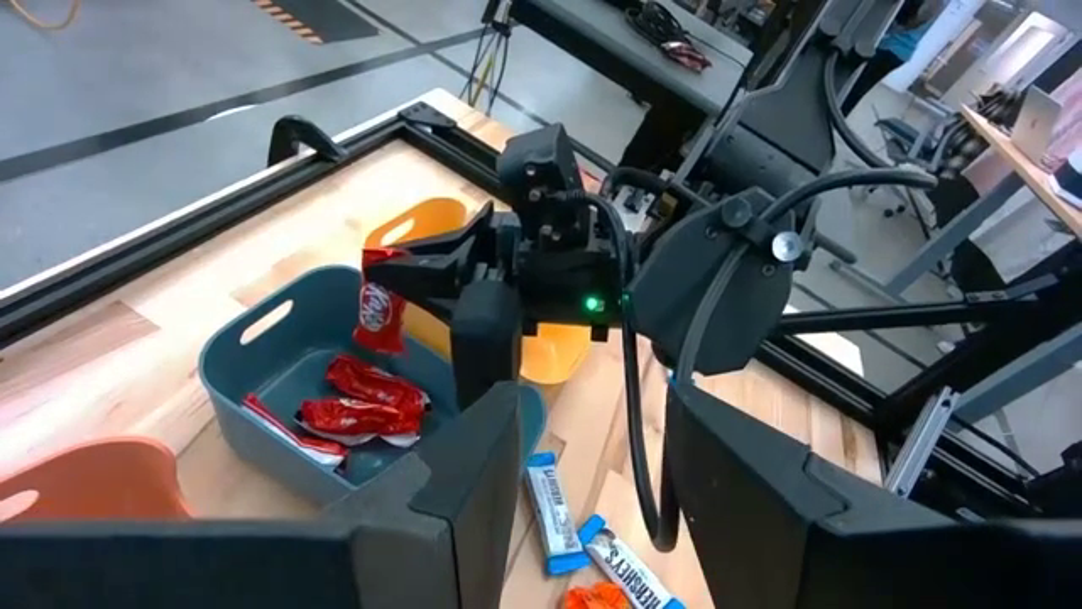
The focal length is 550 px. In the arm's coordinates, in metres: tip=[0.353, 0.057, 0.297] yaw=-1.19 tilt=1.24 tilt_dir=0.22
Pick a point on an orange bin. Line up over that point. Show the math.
Orange bin: at (553, 349)
Spot straight below the gripper: below the image
Gap right in the image: about 0.120 m
Gap up in the image: about 0.314 m
Image right, in the arm's axes = (cos(yaw), sin(yaw)) = (cos(-1.19), sin(-1.19)) = (0.372, -0.928)
Image up, in the arm's axes = (-sin(yaw), cos(yaw)) = (0.928, 0.372)
Move = gap right * image right + gap up * image up = 0.120 * (0.372, -0.928) + 0.314 * (0.928, 0.372) = (0.336, 0.005) m
New position = tip + move = (0.353, 0.057) + (0.336, 0.005) = (0.689, 0.062) m
Distance to move = sqrt(0.336^2 + 0.005^2) = 0.336 m
Lined up before the move (within 0.02 m)? 0.336 >= 0.02, so no
